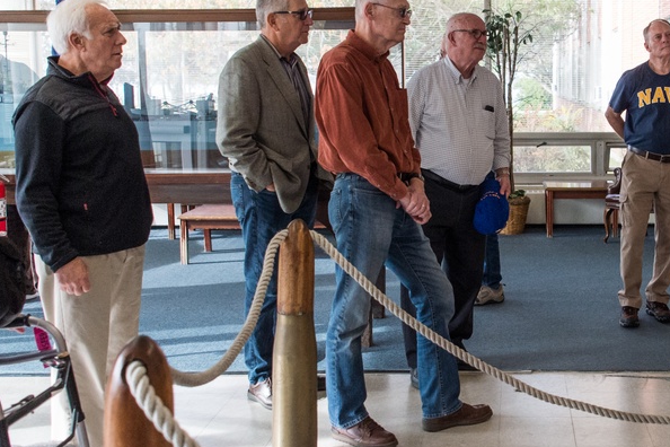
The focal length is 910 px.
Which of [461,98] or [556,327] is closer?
[461,98]

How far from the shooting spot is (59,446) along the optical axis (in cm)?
237

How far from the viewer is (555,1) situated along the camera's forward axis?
32.2 feet

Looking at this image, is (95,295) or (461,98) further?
(461,98)

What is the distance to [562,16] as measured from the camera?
9.83 metres

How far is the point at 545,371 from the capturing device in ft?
14.5

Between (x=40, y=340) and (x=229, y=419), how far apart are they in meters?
0.98

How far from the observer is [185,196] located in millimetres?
6276

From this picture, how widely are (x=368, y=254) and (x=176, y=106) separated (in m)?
3.44

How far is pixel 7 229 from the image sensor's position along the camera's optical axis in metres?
4.49

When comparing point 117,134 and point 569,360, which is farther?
point 569,360

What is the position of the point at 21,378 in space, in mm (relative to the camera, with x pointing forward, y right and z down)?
(4702, -1560, 778)

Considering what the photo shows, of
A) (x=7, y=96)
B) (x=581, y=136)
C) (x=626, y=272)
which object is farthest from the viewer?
(x=581, y=136)

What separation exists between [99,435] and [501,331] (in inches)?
107

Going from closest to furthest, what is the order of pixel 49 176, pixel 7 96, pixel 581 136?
pixel 49 176 → pixel 7 96 → pixel 581 136

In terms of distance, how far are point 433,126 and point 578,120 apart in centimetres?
627

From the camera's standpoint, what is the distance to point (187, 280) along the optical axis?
7.19 metres

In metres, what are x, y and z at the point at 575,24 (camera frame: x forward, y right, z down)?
(9.83, 2.66, -2.21)

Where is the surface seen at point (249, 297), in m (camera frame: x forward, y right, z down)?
(4.10, -0.38, 0.33)

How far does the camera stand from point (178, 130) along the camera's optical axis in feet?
21.0

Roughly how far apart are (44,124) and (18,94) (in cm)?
390

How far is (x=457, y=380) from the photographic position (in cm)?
369

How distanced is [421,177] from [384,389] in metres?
1.16
